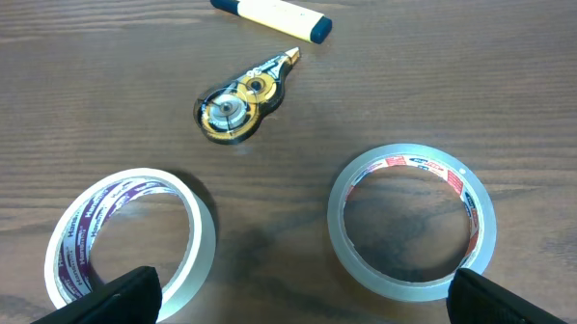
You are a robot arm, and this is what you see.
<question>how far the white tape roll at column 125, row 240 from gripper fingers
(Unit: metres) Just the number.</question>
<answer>0.154</answer>
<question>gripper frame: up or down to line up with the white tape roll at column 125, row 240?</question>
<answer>down</answer>
